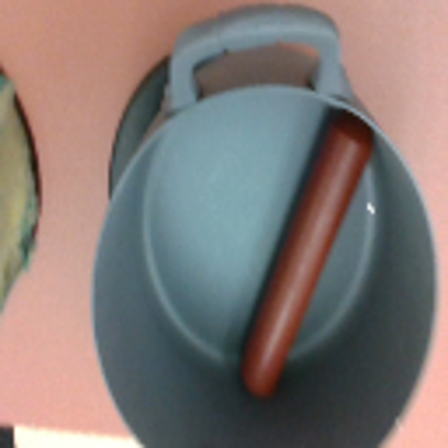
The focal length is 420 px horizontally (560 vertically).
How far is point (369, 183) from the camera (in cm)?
18.5
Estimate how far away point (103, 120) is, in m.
0.198
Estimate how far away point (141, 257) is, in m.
0.196
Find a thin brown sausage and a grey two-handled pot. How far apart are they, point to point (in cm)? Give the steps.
Thin brown sausage: pixel (344, 152), depth ≈ 17.0 cm
Grey two-handled pot: pixel (215, 148), depth ≈ 18.8 cm
Difference in the image plane ≈ 5.2 cm
Depth difference = 18.8 - 17.0 = 1.8 cm
Straight-line distance = √(difference in the image plane² + depth difference²) = √(5.2² + 1.8²) = 5.5 cm
